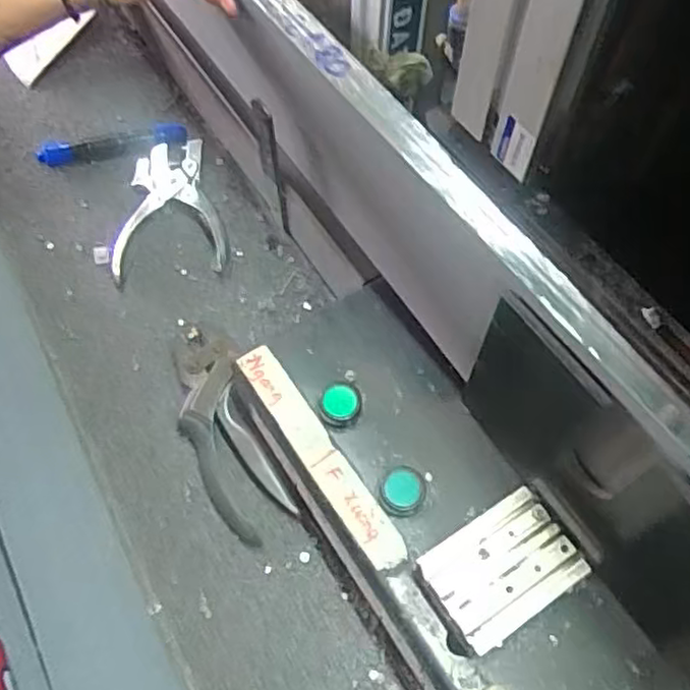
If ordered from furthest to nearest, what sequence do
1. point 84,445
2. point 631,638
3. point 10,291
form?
1. point 10,291
2. point 84,445
3. point 631,638

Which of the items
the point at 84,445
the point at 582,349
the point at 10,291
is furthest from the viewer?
the point at 10,291

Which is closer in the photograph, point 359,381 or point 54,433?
point 359,381

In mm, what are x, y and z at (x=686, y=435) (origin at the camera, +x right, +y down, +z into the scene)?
(147, 39, 292)

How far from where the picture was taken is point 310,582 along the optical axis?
18.53 inches

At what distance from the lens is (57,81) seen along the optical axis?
2.173 ft

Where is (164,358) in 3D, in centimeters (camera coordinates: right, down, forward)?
(-14.4, 1.1, 54.1)

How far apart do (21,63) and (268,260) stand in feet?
1.047

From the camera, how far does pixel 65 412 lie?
52.6cm

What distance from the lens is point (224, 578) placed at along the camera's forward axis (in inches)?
18.59

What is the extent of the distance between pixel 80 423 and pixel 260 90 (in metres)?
0.285

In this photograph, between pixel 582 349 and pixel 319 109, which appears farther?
pixel 319 109

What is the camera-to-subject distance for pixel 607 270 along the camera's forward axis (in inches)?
12.21

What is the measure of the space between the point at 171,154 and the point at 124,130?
5.4cm

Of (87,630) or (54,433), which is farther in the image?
(54,433)

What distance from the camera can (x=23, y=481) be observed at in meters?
0.497

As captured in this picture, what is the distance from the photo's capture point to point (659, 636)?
14.51 inches

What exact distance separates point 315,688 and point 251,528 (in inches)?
4.43

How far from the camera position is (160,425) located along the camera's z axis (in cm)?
52.1

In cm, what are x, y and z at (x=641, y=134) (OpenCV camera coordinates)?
(15.9, -11.3, 36.4)

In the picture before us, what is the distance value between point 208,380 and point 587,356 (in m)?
0.292

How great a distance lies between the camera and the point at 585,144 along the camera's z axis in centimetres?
37.5

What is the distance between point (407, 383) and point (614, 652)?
0.646 feet
